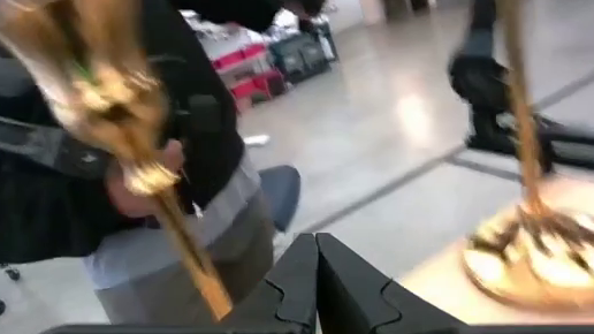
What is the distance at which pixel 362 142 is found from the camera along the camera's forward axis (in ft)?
9.57

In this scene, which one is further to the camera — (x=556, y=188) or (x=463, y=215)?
(x=463, y=215)

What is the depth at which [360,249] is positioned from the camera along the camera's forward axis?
1.74 meters

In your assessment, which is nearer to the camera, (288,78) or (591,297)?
(591,297)

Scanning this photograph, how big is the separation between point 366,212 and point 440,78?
7.349 feet

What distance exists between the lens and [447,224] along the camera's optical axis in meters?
1.71

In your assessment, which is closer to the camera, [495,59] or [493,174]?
[495,59]

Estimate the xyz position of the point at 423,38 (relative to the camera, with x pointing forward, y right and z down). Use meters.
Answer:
(5.524, 1.806, -1.846)

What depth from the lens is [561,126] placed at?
1.796ft

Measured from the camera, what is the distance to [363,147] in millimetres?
2794

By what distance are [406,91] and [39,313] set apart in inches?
136.29

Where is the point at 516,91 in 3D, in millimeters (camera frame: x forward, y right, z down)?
(152, 86, -30)

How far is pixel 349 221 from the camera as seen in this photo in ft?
6.51

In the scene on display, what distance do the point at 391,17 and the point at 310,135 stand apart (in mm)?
3831

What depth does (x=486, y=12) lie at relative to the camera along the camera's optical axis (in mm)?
530

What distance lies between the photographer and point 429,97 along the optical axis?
3320mm

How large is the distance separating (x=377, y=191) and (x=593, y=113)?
4.154 ft

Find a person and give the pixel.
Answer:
[80,194]
